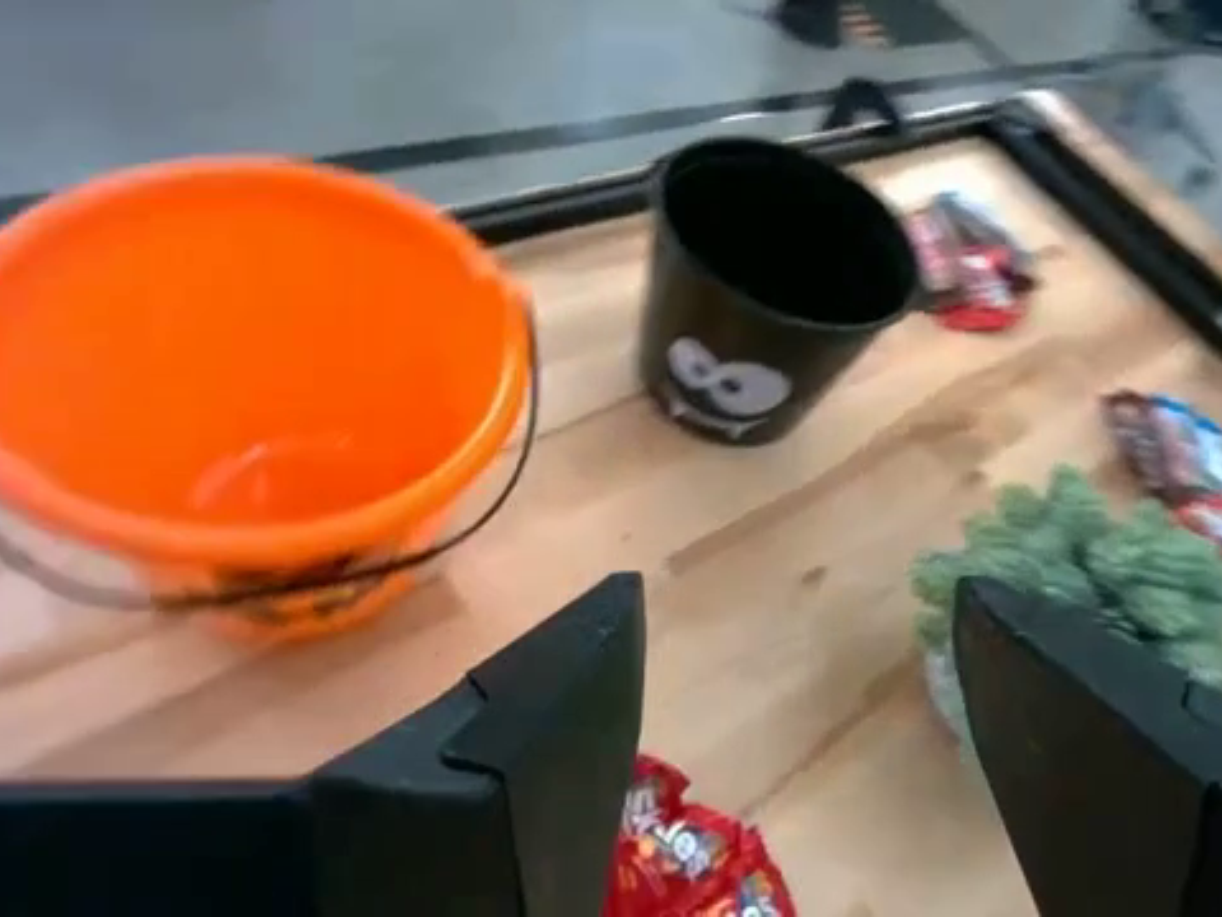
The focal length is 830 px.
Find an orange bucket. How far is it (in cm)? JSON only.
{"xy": [225, 357], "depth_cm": 34.0}
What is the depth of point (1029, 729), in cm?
8.4
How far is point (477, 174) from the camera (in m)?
1.79
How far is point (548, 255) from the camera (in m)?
0.52
